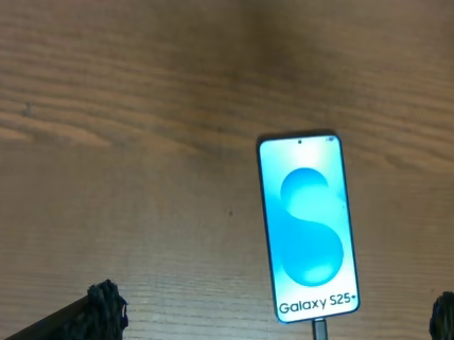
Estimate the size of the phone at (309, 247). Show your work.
Real size ≈ 15.9 cm
Opposite edges: (297, 134), (318, 317)
Size in pixels = sqrt((318 - 297)^2 + (317 - 134)^2) = 184 px
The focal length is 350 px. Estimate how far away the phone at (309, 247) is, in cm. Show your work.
Depth = focal length * real size / size in pixels = 350 * 15.9 / 184 = 30.2 cm
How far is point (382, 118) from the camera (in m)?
0.32
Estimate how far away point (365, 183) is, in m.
0.32
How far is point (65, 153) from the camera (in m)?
0.28
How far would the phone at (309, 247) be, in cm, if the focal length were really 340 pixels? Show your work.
Depth = focal length * real size / size in pixels = 340 * 15.9 / 184 = 29.4 cm
